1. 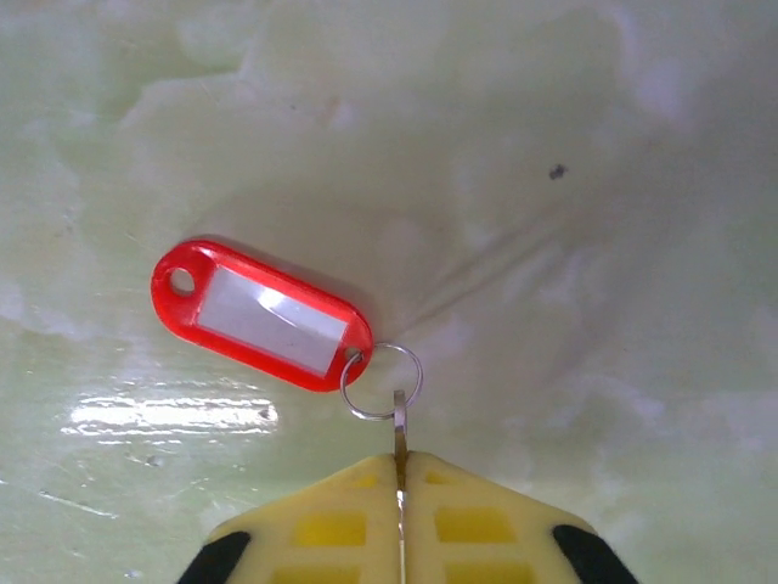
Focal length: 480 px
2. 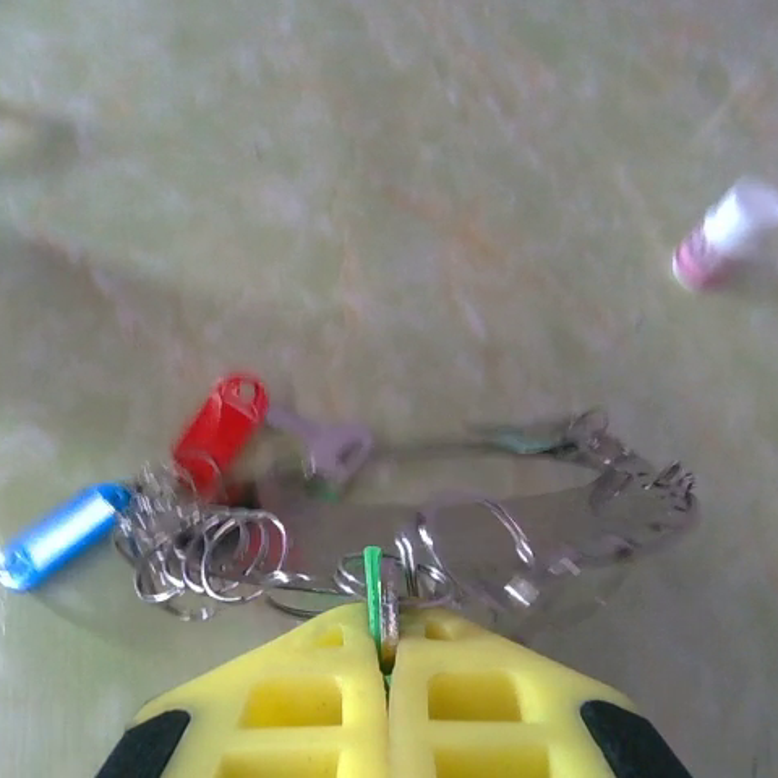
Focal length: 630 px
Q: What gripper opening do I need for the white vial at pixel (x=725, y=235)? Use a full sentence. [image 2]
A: The span of the white vial at pixel (x=725, y=235) from edge to edge is 3.1 cm.
